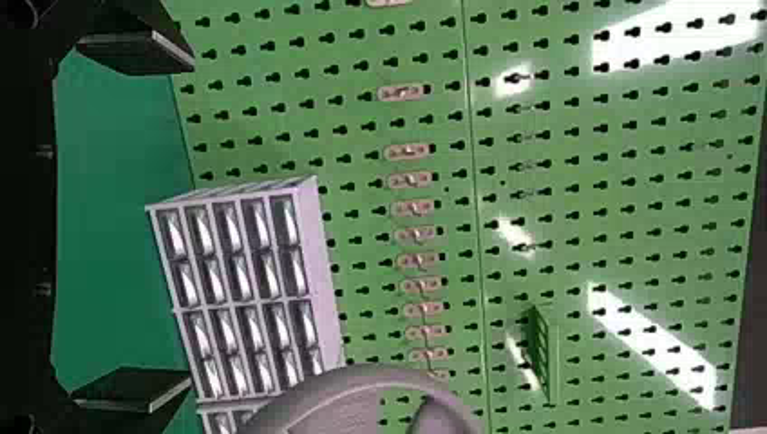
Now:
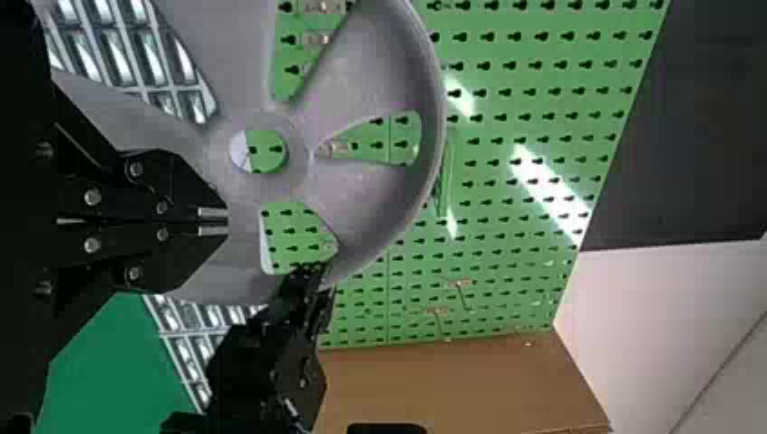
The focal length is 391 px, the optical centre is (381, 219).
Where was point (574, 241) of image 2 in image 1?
[718, 421]
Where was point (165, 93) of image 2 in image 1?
[277, 303]
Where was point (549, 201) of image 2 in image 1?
[674, 373]
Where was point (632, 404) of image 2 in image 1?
out of view
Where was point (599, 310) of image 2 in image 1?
out of view
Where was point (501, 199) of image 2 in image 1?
[616, 374]
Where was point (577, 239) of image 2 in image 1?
[722, 418]
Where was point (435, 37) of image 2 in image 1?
[519, 220]
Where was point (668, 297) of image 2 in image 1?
out of view
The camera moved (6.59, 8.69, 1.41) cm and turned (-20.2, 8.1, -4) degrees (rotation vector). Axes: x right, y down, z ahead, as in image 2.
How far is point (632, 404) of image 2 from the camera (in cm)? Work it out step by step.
Match in image 1: out of view, so can't triangulate
Estimated depth ≈ 167.1 cm
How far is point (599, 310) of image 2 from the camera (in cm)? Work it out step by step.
Match in image 1: out of view, so can't triangulate
Estimated depth ≈ 129.4 cm
